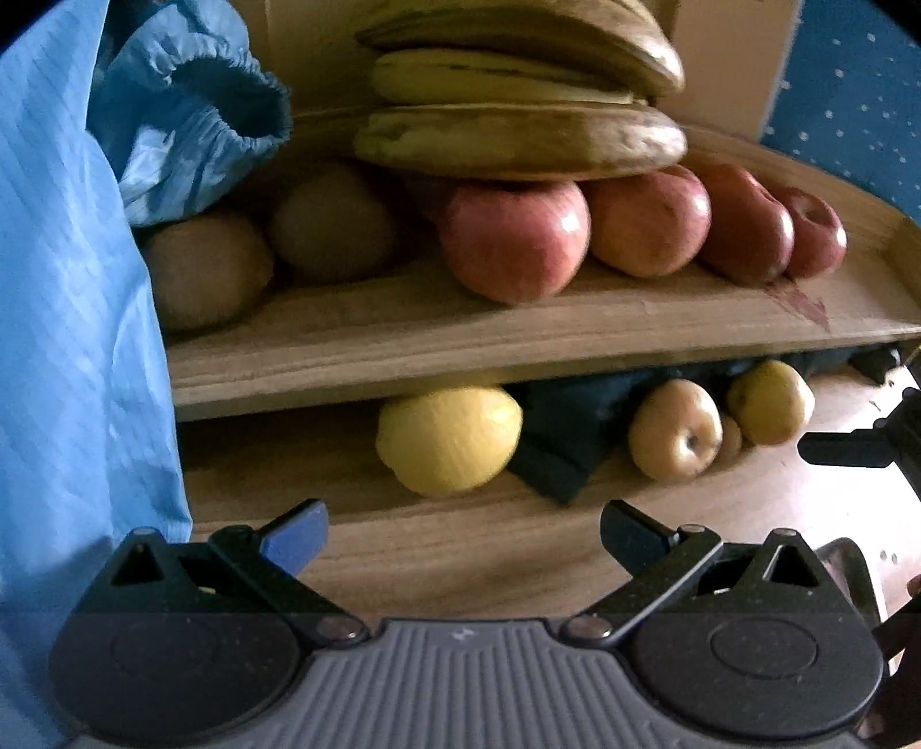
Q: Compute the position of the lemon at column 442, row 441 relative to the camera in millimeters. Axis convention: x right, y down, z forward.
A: (-9, 16, 167)
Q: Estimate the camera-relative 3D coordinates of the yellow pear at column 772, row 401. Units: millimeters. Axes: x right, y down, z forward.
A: (169, 1, 191)
